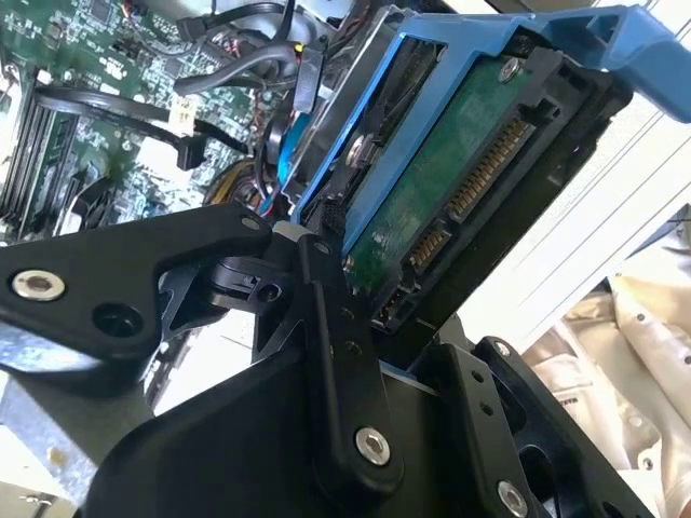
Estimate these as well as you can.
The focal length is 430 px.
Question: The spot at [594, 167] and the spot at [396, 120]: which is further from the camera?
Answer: spot at [594, 167]

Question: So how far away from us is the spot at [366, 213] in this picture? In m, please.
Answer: 0.128

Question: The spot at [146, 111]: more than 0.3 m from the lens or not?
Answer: Nope

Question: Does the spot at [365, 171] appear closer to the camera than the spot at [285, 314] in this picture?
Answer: Nope

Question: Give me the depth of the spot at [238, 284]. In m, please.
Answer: 0.101

